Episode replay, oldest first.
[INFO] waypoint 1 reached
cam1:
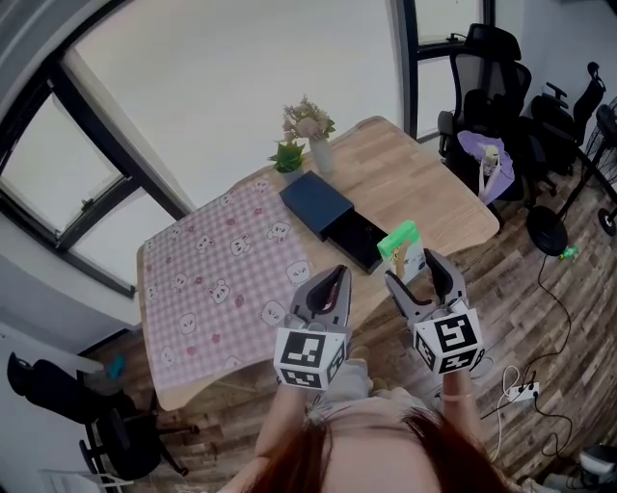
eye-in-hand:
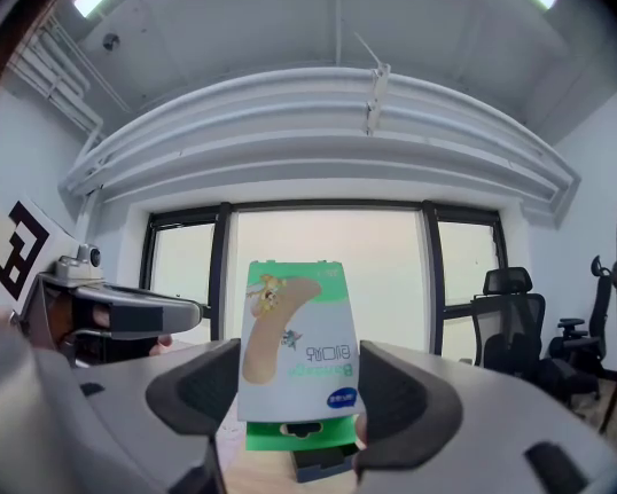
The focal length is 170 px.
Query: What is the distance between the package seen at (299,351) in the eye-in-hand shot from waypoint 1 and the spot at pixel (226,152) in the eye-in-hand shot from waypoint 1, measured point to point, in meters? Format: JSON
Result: {"answer_m": 1.390}
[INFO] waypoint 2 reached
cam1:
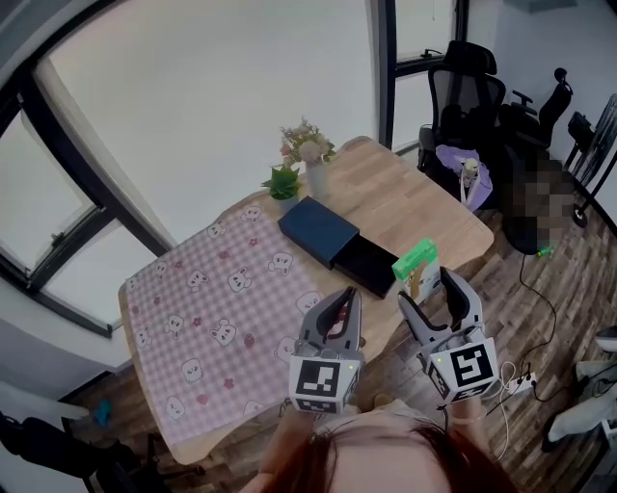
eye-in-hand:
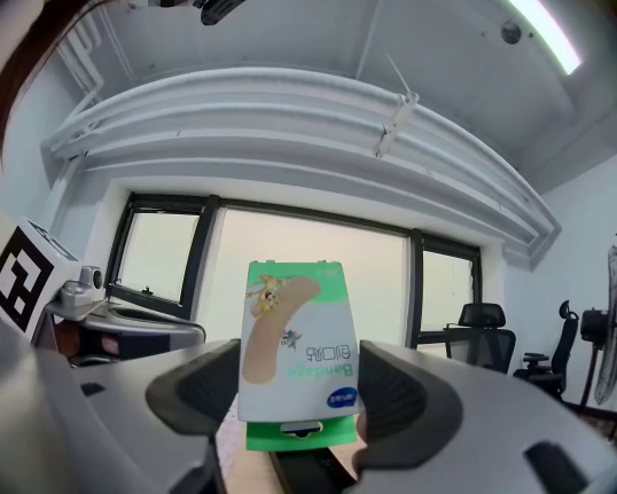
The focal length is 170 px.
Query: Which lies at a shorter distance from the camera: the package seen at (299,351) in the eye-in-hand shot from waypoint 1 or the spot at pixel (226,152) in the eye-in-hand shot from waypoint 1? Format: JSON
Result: {"answer": "package seen at (299,351) in the eye-in-hand shot from waypoint 1"}
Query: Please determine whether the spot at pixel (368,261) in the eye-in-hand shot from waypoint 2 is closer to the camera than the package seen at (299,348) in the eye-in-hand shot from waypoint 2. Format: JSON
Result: {"answer": false}
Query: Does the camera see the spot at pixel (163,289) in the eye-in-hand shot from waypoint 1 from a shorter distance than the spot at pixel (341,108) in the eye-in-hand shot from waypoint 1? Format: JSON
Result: {"answer": false}
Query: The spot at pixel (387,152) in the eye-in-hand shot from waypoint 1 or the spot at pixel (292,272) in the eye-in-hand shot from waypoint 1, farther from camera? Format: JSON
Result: {"answer": "spot at pixel (387,152) in the eye-in-hand shot from waypoint 1"}
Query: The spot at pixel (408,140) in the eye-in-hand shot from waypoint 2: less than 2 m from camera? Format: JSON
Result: {"answer": true}
